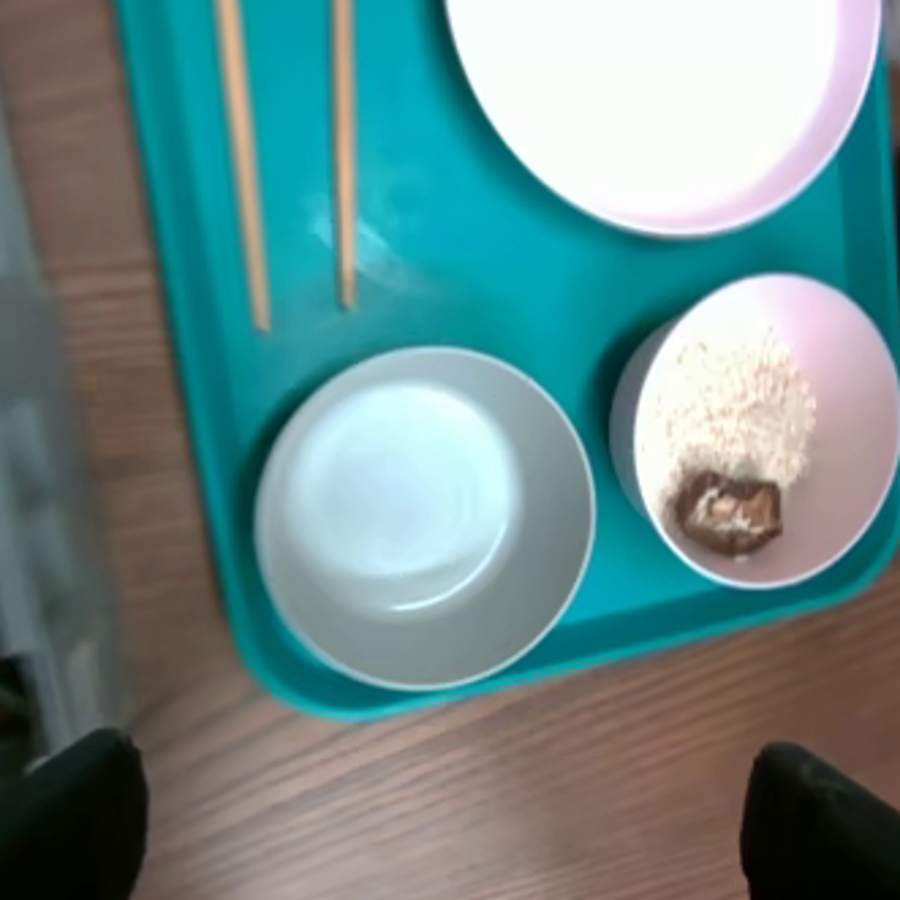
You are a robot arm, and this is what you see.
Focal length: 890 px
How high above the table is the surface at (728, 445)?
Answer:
Around 1.9 cm.
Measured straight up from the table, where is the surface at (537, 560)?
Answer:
Around 3.1 cm.
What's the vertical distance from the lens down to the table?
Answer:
Around 34.0 cm.
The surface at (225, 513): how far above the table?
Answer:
Around 1.6 cm.
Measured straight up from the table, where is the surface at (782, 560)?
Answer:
Around 3.8 cm.
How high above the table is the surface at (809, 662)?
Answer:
Around 0.0 cm.
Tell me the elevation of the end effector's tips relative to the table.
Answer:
Around 25.3 cm.
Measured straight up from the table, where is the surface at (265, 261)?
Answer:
Around 0.0 cm.
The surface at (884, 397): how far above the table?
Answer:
Around 4.2 cm.
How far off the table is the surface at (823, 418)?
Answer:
Around 1.6 cm.
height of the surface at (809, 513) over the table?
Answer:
Around 2.9 cm.
